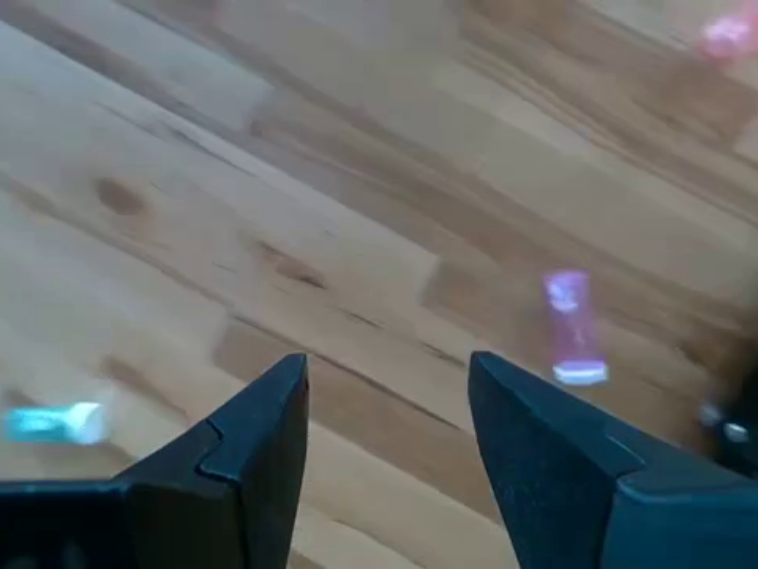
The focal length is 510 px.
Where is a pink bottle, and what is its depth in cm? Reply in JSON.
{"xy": [578, 369], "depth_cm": 31.4}
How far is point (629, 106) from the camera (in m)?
0.29
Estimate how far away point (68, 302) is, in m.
0.34
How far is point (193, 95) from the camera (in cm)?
31.9
